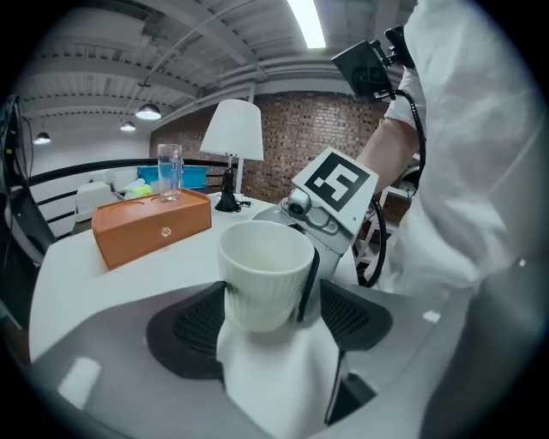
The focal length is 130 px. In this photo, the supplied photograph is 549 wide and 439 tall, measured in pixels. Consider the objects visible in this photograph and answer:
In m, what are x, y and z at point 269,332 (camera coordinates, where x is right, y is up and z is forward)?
(-0.006, -0.130, 0.117)

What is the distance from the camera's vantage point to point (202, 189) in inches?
30.31

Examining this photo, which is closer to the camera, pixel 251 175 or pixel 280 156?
pixel 280 156

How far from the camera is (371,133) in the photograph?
4.798 feet

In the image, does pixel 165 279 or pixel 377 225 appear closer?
pixel 165 279

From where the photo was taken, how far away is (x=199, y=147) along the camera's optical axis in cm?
276.0

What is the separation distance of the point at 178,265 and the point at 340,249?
24.4cm

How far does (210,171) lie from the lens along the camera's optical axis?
2.75 metres

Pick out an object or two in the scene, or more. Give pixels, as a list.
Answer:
- cup (264, 275)

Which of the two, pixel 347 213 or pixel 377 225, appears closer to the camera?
pixel 347 213

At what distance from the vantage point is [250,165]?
7.765ft

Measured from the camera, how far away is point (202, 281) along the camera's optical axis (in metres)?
0.17

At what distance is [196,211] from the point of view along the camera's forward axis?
265mm

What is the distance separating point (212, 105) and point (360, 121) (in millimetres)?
3163

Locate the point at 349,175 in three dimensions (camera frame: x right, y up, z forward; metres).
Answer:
(0.077, 0.044, 0.121)

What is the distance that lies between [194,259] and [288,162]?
2.17 metres

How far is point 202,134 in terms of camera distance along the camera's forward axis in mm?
2630
